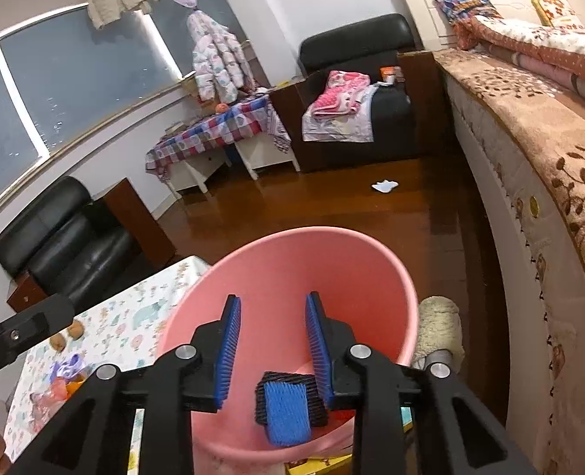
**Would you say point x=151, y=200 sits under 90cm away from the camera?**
no

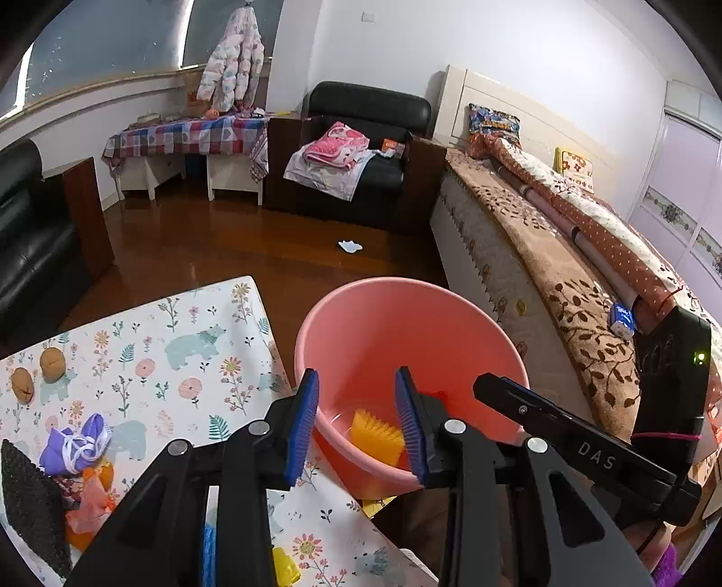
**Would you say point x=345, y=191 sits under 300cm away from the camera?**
yes

